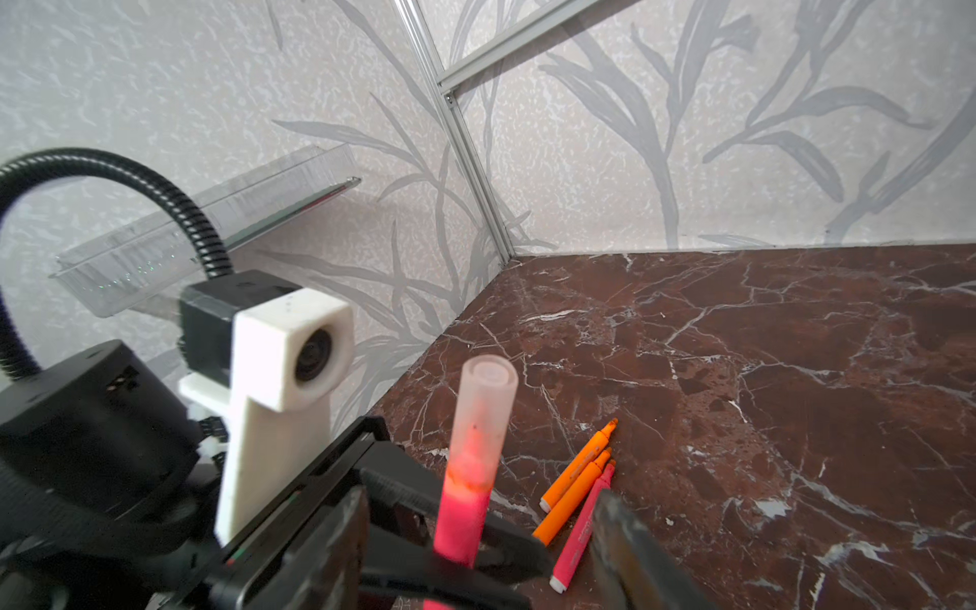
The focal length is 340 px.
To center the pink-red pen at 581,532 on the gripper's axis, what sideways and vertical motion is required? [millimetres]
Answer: To center the pink-red pen at 581,532 on the tool axis, the gripper moves 99 millimetres right and 223 millimetres down.
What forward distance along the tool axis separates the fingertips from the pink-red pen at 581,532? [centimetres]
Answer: Estimated 12.9 centimetres.
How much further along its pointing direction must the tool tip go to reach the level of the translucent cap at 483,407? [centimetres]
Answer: Around 0.9 centimetres forward.
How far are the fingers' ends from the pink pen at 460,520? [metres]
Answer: The fingertips are 0.017 metres from the pink pen at 460,520.
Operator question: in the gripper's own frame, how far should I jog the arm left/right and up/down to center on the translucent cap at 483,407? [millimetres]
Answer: To line the gripper up with the translucent cap at 483,407 in its own frame, it should move 3 millimetres right and 24 millimetres up.
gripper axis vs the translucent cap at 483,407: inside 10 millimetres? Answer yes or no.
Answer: no
